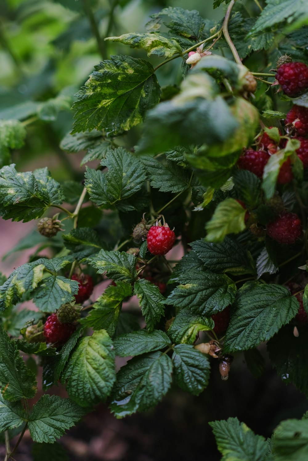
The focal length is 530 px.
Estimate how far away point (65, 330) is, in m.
0.352
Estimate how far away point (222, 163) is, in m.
0.296
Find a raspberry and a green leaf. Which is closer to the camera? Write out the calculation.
Raspberry: at (285, 228), depth ~ 31.8 cm
Green leaf: at (117, 95), depth ~ 36.0 cm
Comparison: 31.8 < 36.0
Closer to the camera: raspberry
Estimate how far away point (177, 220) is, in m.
0.393
